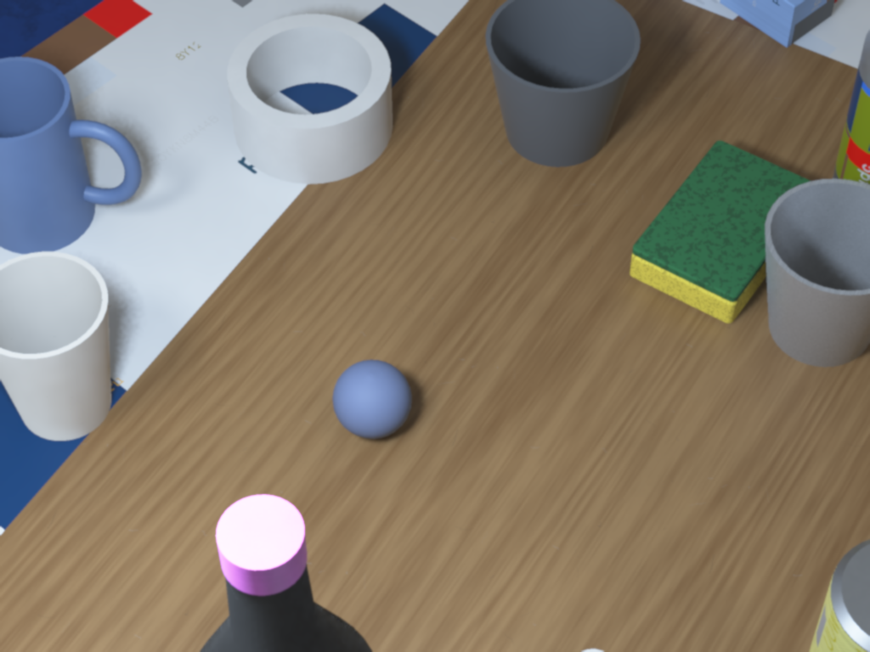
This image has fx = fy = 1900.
How far away from the viewer does the sponge located at (714, 232) sit? (in mm) No need to be exact. Leave out the unit.
1093
How far away from the viewer does point (87, 639) sit? (in mm) No need to be exact. Leave out the unit.
962
How far away from the viewer does the cup located at (562, 61) sit? (in mm) No need to be exact. Leave out the unit.
1180
How far away from the viewer does point (166, 108) sit? (in mm) No need to be exact. Leave out the unit.
1195
How far away from the viewer does point (67, 372) sit? (in mm) No need to be exact. Leave out the unit.
981
How far away from the viewer does point (742, 6) sit? (in mm) No need to be exact. Leave out the unit.
1235
